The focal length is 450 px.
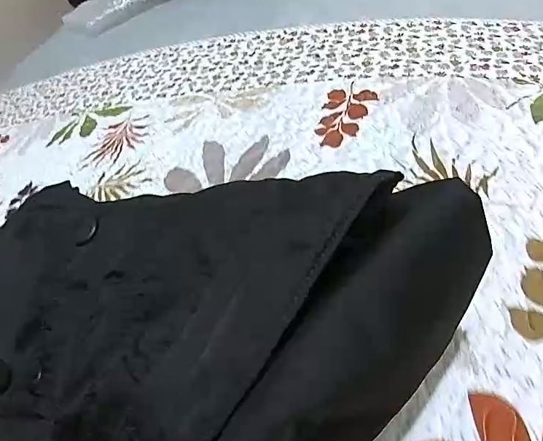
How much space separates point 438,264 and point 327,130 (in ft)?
0.89

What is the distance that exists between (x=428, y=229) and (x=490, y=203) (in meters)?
0.14

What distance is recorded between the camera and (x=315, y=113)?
1.417ft

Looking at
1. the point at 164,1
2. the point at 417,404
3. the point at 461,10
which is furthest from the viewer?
the point at 164,1

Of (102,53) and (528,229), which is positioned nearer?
(528,229)

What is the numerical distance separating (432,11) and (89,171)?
483mm

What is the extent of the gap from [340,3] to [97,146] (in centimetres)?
41.7

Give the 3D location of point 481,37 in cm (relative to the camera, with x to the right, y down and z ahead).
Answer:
(24.3, -22.0, 44.0)

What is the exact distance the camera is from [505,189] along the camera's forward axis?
0.887 ft

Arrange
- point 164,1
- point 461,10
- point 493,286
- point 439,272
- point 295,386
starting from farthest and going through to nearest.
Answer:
point 164,1 > point 461,10 > point 493,286 > point 439,272 > point 295,386

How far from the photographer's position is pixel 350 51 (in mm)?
505

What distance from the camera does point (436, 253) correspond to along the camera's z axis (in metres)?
0.16

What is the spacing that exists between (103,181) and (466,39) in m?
0.43

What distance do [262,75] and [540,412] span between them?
46.7 cm

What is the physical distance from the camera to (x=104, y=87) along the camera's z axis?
0.66 meters

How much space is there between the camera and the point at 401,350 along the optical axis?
0.468ft

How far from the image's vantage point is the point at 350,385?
12.8 centimetres

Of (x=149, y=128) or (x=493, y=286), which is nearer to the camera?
(x=493, y=286)

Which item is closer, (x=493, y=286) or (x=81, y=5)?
(x=493, y=286)

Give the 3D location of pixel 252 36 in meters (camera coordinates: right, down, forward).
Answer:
(-0.015, -0.272, 0.619)

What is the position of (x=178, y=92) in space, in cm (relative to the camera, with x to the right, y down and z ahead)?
(-11.2, -17.2, 56.4)

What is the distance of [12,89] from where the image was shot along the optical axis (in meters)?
0.88

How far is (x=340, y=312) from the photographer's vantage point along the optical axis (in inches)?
5.34
